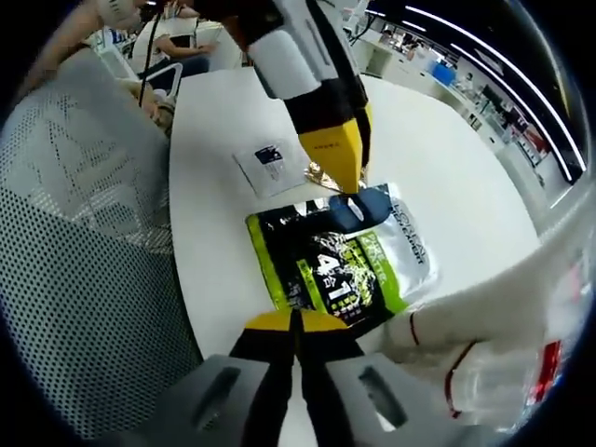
[INFO] pixel (261, 154) observed depth: 7.2 inches
[INFO] Distance (the green-and-black sachet at pixel (326, 265), pixel (231, 185)): 4.0 inches
[INFO] real distance the silver-and-blue sachet at pixel (402, 233) to the blue label at pixel (268, 158): 5.7 inches
[INFO] sensor-to-silver-and-blue sachet at pixel (402, 233) distance: 6.4 inches
[INFO] the blue label at pixel (268, 158) camera distance: 7.1 inches
